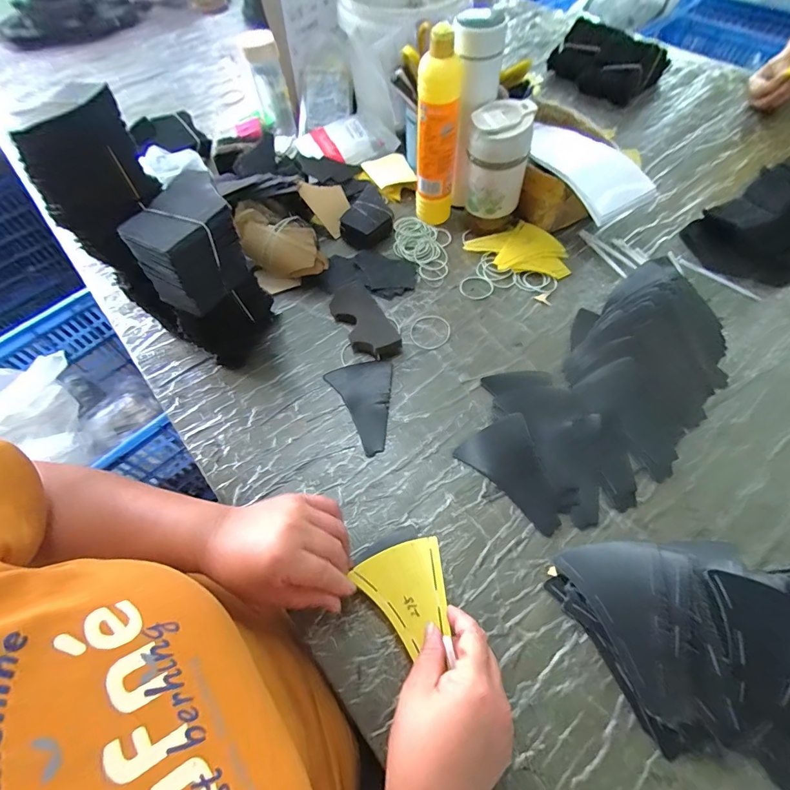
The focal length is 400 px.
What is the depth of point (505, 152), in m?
0.506
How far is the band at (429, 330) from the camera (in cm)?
53.4
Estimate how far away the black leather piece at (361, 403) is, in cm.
47.7
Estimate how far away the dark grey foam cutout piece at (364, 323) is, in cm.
53.0
